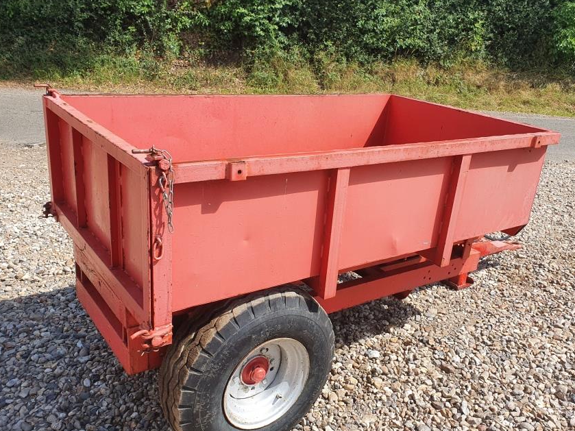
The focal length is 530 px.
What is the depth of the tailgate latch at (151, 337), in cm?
167.0
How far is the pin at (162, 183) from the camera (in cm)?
149.1
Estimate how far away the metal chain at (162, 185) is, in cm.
149.1
